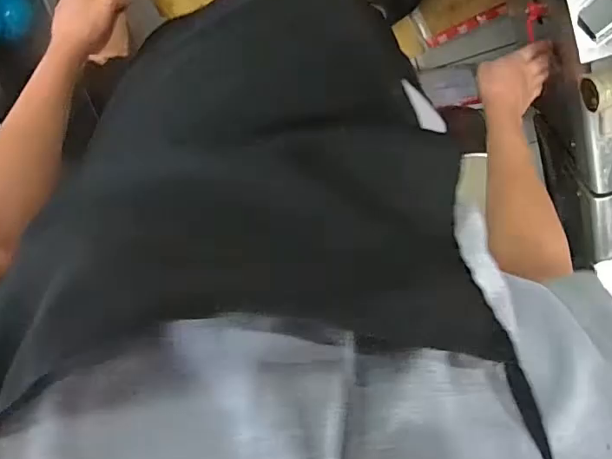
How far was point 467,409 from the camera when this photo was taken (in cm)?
21.0

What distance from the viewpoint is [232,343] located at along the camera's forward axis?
191 millimetres

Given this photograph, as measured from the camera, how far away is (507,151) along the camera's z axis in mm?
595

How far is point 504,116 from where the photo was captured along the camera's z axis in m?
0.63

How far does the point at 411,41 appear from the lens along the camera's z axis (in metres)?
1.36
